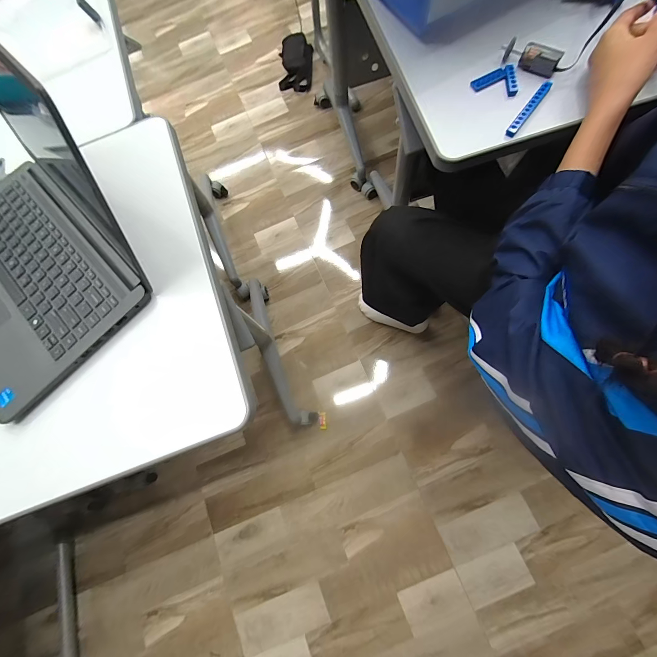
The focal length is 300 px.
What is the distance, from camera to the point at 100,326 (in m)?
0.37

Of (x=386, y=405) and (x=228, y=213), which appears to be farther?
(x=228, y=213)

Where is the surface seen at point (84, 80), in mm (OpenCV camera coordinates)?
(-444, -450, 546)

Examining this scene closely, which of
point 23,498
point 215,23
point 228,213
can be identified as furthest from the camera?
point 215,23

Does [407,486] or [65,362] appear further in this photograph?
[407,486]

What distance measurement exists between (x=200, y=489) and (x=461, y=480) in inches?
30.47

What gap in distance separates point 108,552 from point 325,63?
1944 mm

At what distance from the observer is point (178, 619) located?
0.82m

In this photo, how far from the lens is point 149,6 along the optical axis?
155.2cm

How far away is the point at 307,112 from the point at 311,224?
1.621 ft

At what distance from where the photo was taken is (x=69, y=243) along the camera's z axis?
1.321 feet

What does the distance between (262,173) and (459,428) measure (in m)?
1.16

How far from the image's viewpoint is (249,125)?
124.1cm

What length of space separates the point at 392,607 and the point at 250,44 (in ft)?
7.19

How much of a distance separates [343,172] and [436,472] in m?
1.04

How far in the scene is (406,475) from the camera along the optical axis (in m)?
0.86

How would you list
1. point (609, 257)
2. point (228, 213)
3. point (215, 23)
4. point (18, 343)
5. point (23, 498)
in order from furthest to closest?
point (215, 23) > point (228, 213) > point (18, 343) > point (23, 498) > point (609, 257)

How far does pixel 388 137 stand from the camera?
112.7 cm

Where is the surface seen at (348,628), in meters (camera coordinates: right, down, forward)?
(0.051, 0.783, 0.786)

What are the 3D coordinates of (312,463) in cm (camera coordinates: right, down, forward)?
(-4.9, 40.2, 89.8)

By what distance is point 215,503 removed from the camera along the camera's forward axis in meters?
0.89

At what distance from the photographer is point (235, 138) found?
4.127 ft

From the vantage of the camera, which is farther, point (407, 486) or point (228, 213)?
point (228, 213)
